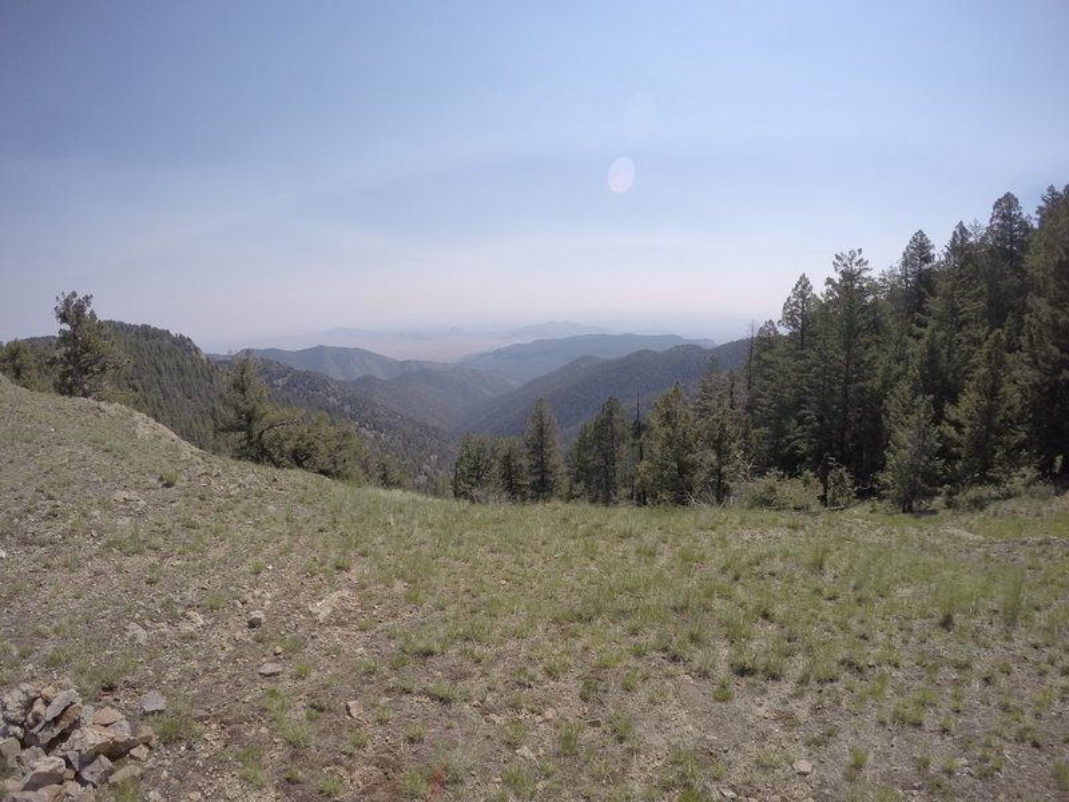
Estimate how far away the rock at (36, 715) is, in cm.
578.9
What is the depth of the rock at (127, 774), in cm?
543.0
